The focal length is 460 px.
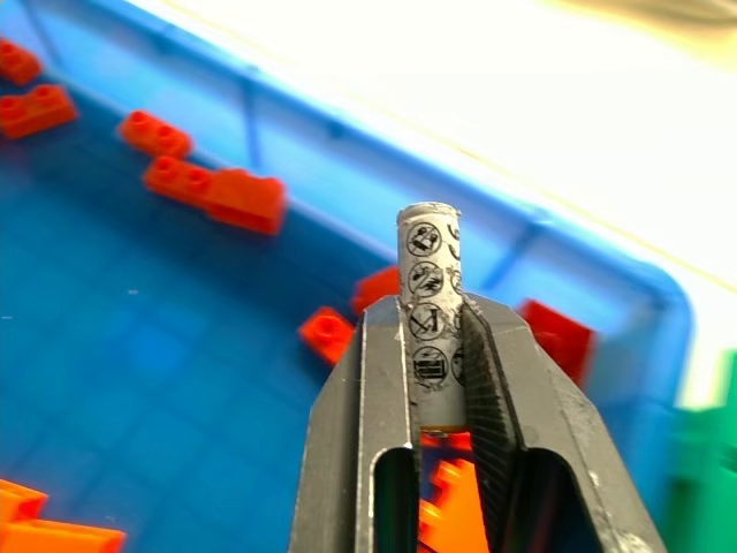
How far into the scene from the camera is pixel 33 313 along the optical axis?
172 mm

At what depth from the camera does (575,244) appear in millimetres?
151

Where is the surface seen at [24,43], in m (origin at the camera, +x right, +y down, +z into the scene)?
(-0.167, -0.115, 0.222)

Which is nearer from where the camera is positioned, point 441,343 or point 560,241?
point 441,343

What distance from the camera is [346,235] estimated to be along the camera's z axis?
0.200 m

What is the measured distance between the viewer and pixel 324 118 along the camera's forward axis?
164 mm

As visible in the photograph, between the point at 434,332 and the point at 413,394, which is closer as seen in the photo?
the point at 413,394

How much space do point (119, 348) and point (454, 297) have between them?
0.137 metres

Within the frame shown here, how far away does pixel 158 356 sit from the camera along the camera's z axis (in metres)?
0.169

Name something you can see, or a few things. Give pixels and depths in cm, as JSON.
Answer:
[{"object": "battery", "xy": [430, 249], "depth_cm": 9.3}]

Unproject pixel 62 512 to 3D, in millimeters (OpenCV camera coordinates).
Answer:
(-96, 75, 144)

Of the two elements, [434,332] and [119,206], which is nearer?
[434,332]

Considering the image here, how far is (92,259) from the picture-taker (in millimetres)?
184

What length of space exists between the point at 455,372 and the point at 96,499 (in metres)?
0.133

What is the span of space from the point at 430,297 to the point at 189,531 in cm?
11.7

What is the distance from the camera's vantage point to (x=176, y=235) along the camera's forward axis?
192 mm

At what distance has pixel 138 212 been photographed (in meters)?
0.196

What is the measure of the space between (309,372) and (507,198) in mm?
95
